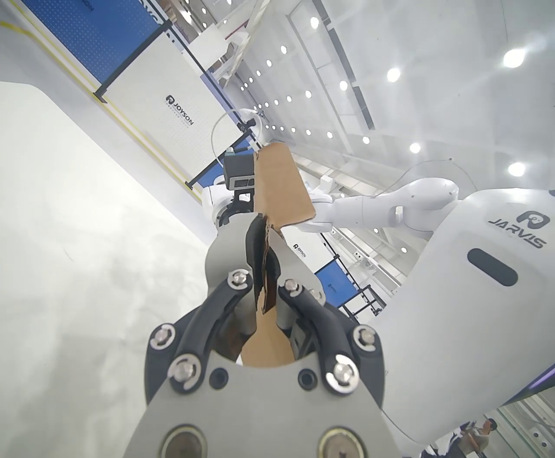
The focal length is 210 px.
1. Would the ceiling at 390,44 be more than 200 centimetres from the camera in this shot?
Yes
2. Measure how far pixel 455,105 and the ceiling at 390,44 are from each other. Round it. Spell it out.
One hundred sixty-four centimetres
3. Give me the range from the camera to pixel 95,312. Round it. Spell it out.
Twenty-five centimetres
